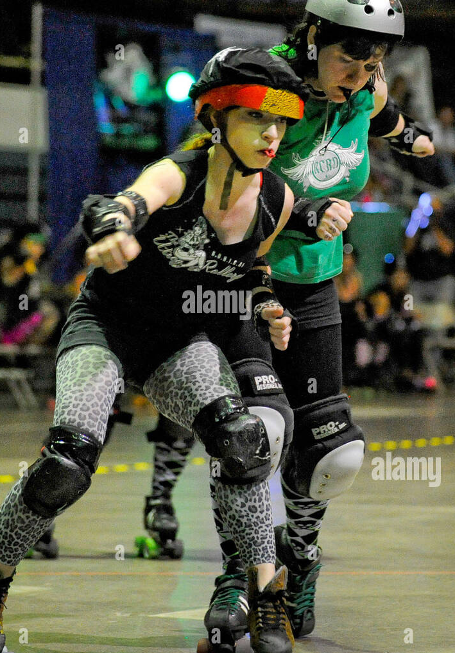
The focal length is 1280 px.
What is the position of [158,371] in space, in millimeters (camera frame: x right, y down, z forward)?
(-152, 100, 2846)

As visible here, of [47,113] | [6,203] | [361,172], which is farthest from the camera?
[6,203]

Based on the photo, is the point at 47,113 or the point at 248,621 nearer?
the point at 248,621

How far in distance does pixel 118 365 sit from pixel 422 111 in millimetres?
13296

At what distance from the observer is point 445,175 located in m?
15.1

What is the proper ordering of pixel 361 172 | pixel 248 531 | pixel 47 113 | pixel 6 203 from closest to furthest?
pixel 248 531 → pixel 361 172 → pixel 47 113 → pixel 6 203

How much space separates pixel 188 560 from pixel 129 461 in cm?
286

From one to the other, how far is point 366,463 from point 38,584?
11.1 feet

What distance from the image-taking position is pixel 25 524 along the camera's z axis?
8.85 feet

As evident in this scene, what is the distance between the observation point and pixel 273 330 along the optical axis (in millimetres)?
2927

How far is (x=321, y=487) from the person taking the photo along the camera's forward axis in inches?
128

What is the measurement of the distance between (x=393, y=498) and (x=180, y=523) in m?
1.17

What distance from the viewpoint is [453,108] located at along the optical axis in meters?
20.1

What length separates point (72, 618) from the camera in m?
3.38

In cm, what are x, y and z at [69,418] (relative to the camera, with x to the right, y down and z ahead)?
(-33, 19, 267)

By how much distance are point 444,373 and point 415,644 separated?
35.0 feet

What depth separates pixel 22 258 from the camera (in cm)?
1058

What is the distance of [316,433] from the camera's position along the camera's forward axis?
322 cm

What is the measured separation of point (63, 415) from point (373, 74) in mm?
1289

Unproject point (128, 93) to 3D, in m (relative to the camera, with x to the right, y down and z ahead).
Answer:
(-0.96, -2.26, 12.45)

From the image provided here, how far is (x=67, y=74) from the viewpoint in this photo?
1173 centimetres

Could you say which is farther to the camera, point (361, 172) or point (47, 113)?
point (47, 113)

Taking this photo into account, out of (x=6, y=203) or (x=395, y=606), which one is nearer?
(x=395, y=606)
